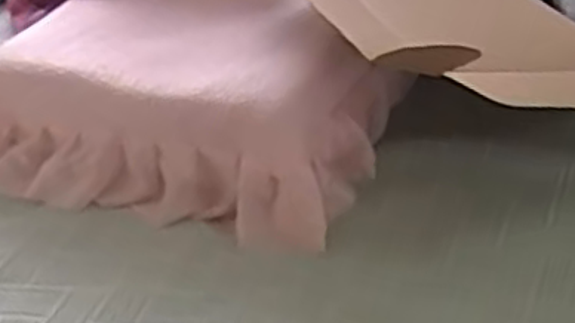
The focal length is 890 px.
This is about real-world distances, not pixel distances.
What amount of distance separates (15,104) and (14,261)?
0.564ft

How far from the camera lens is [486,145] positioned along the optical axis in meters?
0.870

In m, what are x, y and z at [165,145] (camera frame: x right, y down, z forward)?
(-0.115, -0.015, 0.877)

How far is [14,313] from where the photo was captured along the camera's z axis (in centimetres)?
80.6

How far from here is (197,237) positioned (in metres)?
0.860

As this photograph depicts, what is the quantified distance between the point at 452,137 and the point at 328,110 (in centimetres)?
13.1

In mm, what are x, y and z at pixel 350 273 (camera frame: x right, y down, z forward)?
(56, 99, 791)

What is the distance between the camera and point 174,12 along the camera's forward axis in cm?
102.0

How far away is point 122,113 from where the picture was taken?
2.926ft

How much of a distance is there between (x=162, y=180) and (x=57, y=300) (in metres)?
0.146

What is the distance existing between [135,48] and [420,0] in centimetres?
30.2

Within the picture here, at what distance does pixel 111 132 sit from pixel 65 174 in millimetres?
62

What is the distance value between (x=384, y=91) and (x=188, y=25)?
0.236 metres

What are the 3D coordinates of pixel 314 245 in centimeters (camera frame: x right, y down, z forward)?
(2.6, 7.7, 83.1)

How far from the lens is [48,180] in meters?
0.880

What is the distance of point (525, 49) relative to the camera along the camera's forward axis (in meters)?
0.861

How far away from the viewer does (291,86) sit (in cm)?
86.4

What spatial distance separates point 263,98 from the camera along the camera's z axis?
2.779 ft
